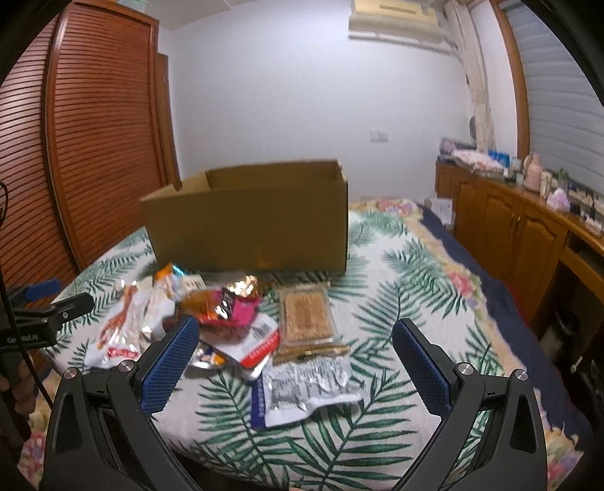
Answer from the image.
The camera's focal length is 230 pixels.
closer to viewer the surface at [99, 267] vs the surface at [241, 287]: the surface at [241, 287]
the surface at [472, 166] distance to camera: 119 centimeters
nearer of the surface at [413, 109] and the surface at [229, 257]: the surface at [229, 257]
3D dist the surface at [472, 166] to the surface at [380, 90]: 104 centimeters
viewer distance to the surface at [380, 90]: 160 centimeters
the surface at [398, 121] camera depth: 172 centimeters
the surface at [229, 257]–the surface at [398, 121] distance: 209 centimeters
